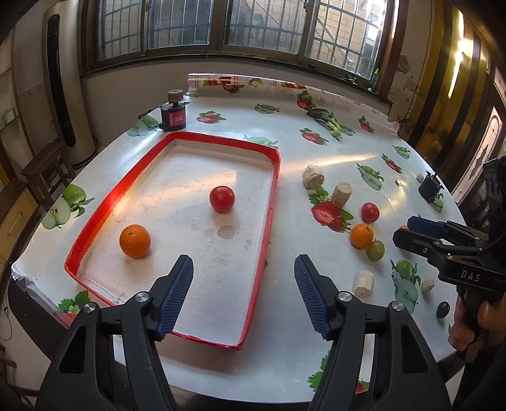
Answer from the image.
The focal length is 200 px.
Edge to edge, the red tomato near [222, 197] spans 3.1 cm.
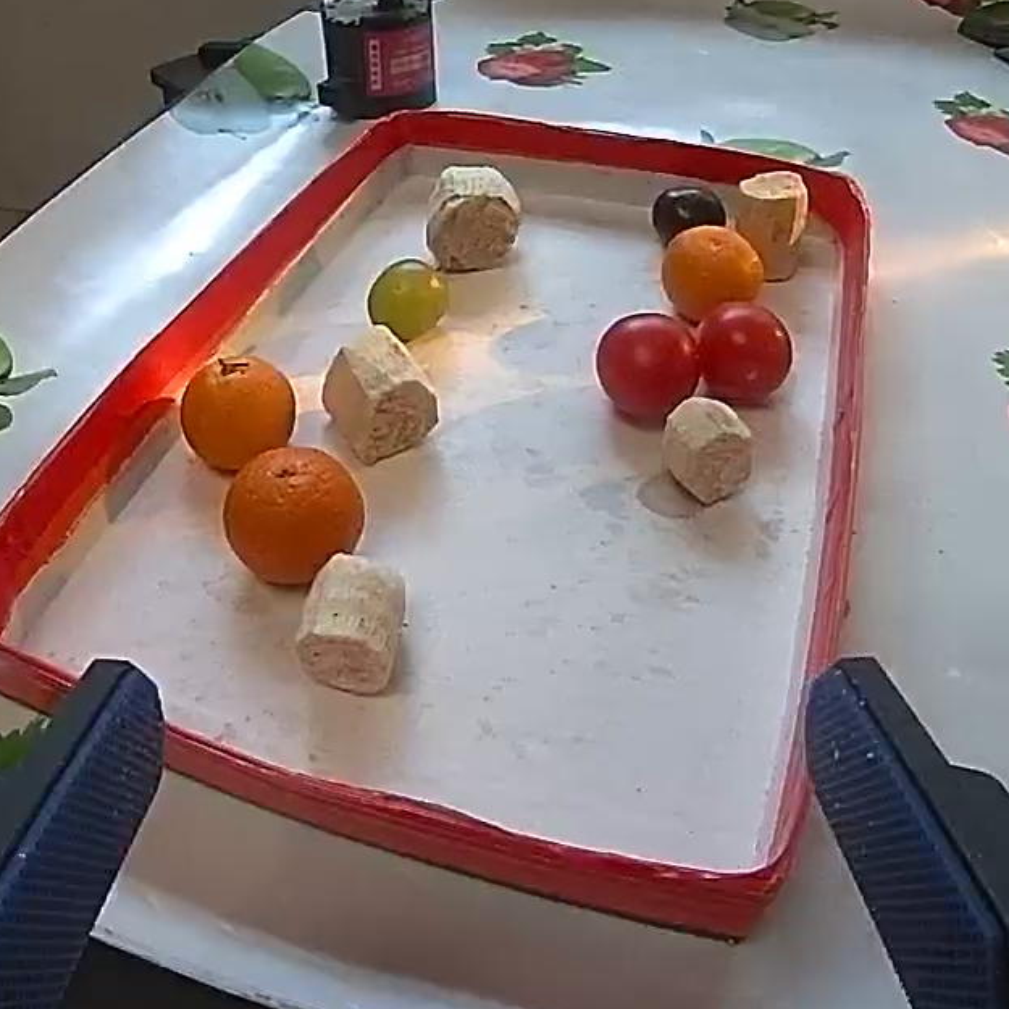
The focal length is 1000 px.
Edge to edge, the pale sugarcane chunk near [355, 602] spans 2.3 cm.
